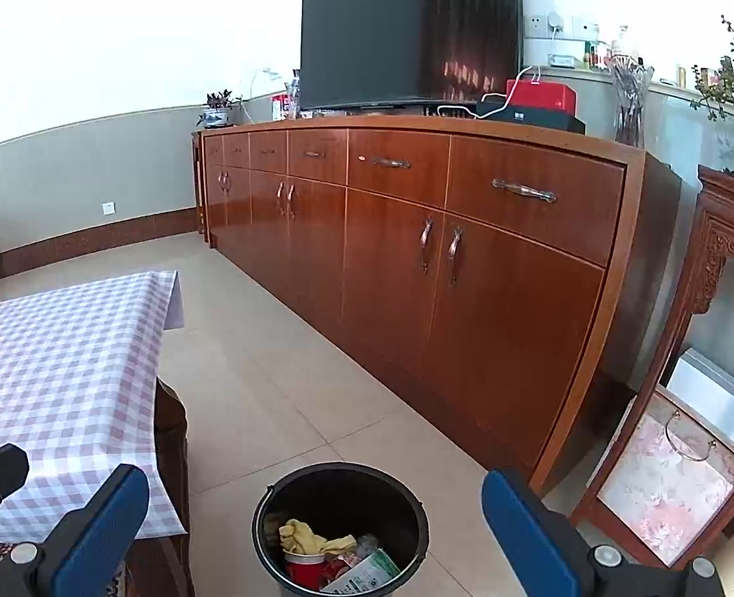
- Find the depth of the black bucket at 401,516.
(A) 10.9 in (B) 42.3 in (C) 5.5 in (D) 21.5 in
- D
- Find the depth of the yellow cloth at 304,535.
(A) 21.1 in (B) 65.1 in (C) 37.0 in
- A
- Find the depth of the television at 408,14.
(A) 84.0 in (B) 43.5 in (C) 162.3 in
- B
- Find the depth of the tiled floor at 284,398.
(A) 18.8 in (B) 43.6 in (C) 66.5 in (D) 28.6 in
- B
- Find the depth of the long wooden sideboard at 440,268.
(A) 16.5 in (B) 36.0 in
- B
- Find the depth of the red box at 538,95.
(A) 28.2 in (B) 15.0 in
- A
- Find how much deeper the surface at 582,525 is than the red cup at 300,568 in this image.
(A) 14.5 in (B) 8.9 in
- B
